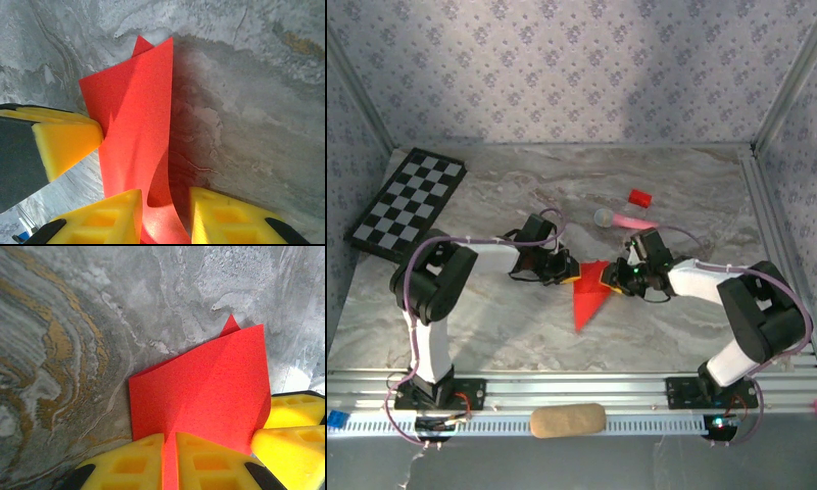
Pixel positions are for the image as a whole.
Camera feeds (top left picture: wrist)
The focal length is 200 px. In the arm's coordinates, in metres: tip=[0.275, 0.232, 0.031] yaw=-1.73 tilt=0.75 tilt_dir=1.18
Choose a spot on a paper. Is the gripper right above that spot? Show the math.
Paper: pixel (137, 117)
Going straight down, the gripper lands at: (184, 183)
Gap right in the picture ≈ -0.032 m
Gap up in the picture ≈ 0.032 m
Picture right, in the arm's axes = (cos(yaw), sin(yaw)) = (cos(-1.73), sin(-1.73)) = (-0.159, -0.987)
Picture up, in the arm's axes = (-sin(yaw), cos(yaw)) = (0.987, -0.159)
Move = gap right · picture right + gap up · picture up = -0.032 · (-0.159, -0.987) + 0.032 · (0.987, -0.159) = (0.037, 0.026) m
Goal = tip + move = (0.275, 0.232) + (0.037, 0.026) = (0.312, 0.258) m
Length of the move = √(0.037² + 0.026²) = 0.045 m
Lined up (within 0.02 m)? 0.045 ≥ 0.02, so no
